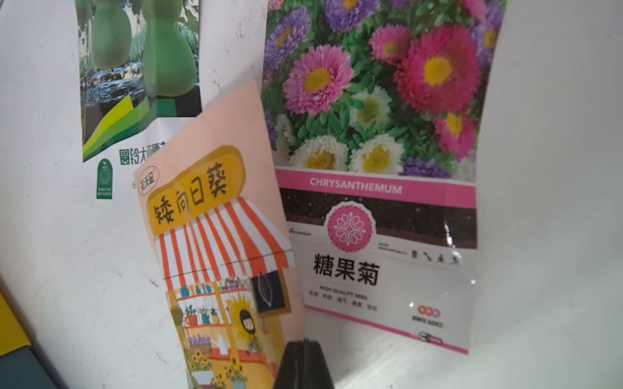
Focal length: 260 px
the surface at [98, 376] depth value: 181 mm
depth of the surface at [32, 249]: 197 mm
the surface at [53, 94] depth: 188 mm
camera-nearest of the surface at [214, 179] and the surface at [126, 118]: the surface at [214, 179]
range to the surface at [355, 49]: 130 mm
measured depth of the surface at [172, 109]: 157 mm
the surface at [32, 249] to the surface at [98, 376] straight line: 109 mm
